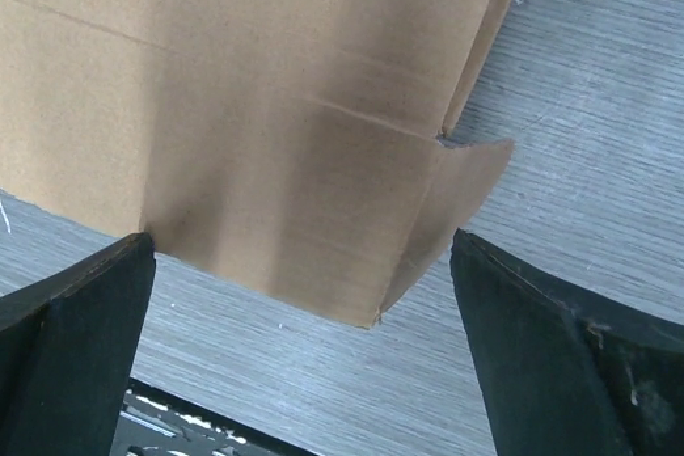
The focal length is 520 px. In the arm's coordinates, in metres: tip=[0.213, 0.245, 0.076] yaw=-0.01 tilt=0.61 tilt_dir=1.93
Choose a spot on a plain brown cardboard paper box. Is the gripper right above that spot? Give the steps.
Plain brown cardboard paper box: pixel (214, 55)
Spot straight below the gripper: (297, 241)
Gap right in the picture ≈ -0.017 m
Gap up in the picture ≈ 0.054 m
Picture right, in the arm's axes = (cos(yaw), sin(yaw)) = (cos(-0.01), sin(-0.01)) = (1.000, -0.010)
Picture up, in the arm's axes = (-sin(yaw), cos(yaw)) = (0.010, 1.000)
Move = gap right · picture right + gap up · picture up = -0.017 · (1.000, -0.010) + 0.054 · (0.010, 1.000) = (-0.016, 0.054) m
Target = tip + move = (0.213, 0.245) + (-0.016, 0.054) = (0.197, 0.299) m
Distance to move = √((-0.016)² + 0.054²) = 0.056 m
Lined up (within 0.02 m)? 0.056 ≥ 0.02, so no
